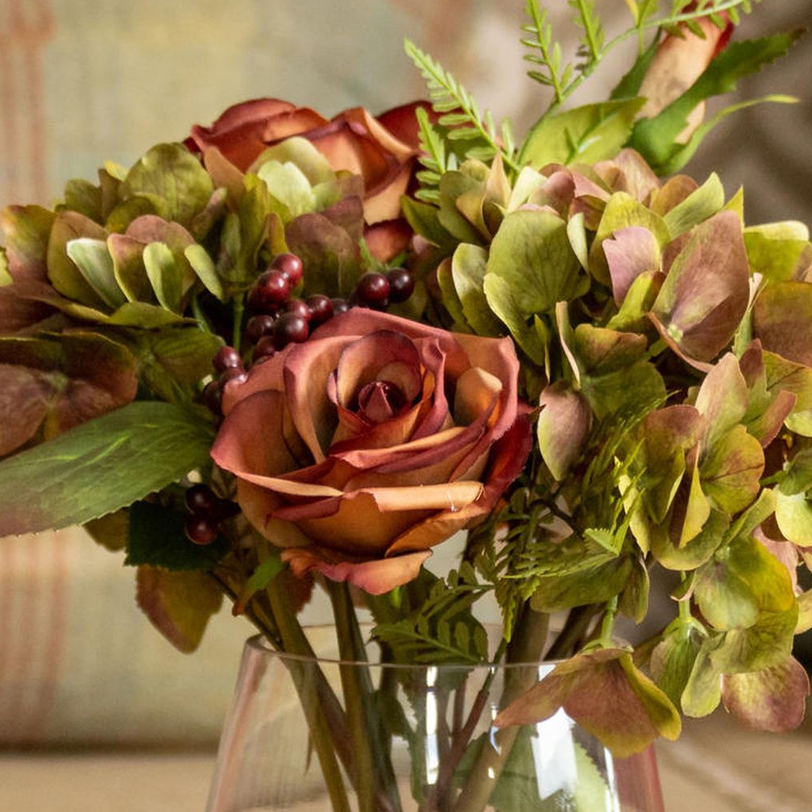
teleop here, will the rose bloom located at <374, 443> fit between the pads at 5 in open? Answer in JSON.
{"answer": true}
depth from camera for the rose bloom located at <374, 443>
(in inches) Answer in JSON.
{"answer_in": 32}
